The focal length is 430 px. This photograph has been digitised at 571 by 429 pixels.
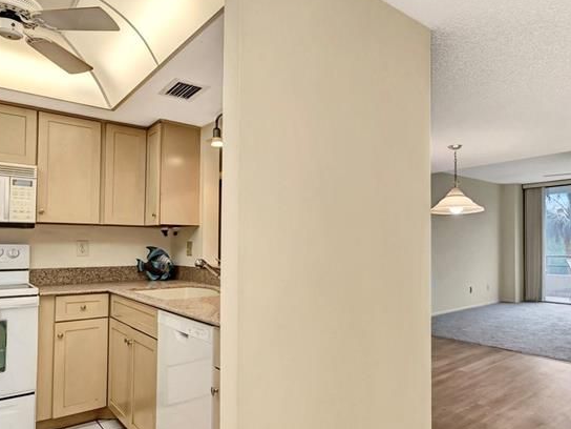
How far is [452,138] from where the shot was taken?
413 centimetres

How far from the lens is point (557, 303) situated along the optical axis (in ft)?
24.8

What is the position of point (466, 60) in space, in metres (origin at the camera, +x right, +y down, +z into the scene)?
(1.00, -0.83, 2.33)

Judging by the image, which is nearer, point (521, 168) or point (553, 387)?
point (553, 387)

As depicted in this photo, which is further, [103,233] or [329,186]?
[103,233]

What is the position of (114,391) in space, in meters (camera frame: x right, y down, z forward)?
(-1.10, 1.18, 2.88)

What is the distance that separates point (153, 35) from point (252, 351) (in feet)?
5.81

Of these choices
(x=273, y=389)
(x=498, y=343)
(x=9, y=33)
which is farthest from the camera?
(x=498, y=343)

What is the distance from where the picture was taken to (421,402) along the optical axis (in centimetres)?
174

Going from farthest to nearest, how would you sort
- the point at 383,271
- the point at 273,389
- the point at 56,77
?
1. the point at 56,77
2. the point at 383,271
3. the point at 273,389

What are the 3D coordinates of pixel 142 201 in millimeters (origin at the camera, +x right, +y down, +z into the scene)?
(-1087, -79, 3561)

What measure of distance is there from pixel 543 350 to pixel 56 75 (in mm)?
5109

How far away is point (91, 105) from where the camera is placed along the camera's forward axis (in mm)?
3200

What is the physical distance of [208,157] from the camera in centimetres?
351

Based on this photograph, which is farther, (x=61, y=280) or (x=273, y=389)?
(x=61, y=280)

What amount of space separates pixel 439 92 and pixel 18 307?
9.67ft

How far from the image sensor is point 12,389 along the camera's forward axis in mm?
2677

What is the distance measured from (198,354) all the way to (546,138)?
152 inches

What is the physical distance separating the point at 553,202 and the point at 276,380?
8.56 m

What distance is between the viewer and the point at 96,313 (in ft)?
9.92

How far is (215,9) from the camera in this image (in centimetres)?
192

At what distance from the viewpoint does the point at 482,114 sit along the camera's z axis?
331 cm

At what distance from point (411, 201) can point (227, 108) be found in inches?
34.0
